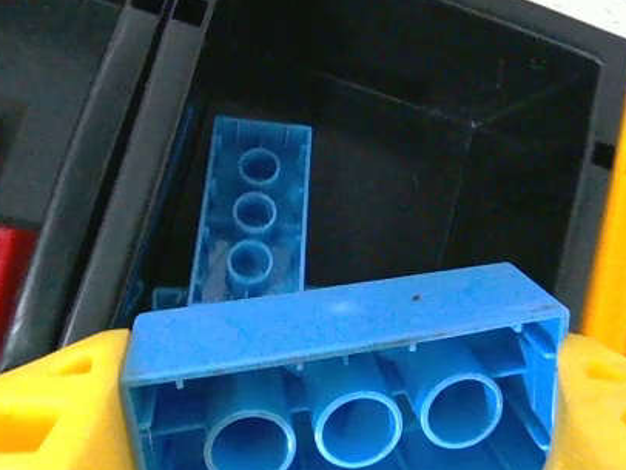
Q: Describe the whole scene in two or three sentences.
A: Two yellow gripper fingers hold a blue plastic building brick with its hollow, tubed underside facing the camera. Behind it, another blue brick lies in a black bin with its three tubes visible. Part of something red shows at the left edge, and a strip of orange-yellow runs along the right edge.
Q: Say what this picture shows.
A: A yellow gripper holds a blue toy building brick above a black bin with more blue brick in it.
Q: Distance from the surface at 76,133 to the blue lego located at 352,401 in millimeters?
A: It's about 85 mm.
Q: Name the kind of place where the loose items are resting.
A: A black plastic bin
Q: depth of the surface at 238,287 relative to the blue lego located at 352,401, how much more
Give it in millimeters.
A: Approximately 82 mm.
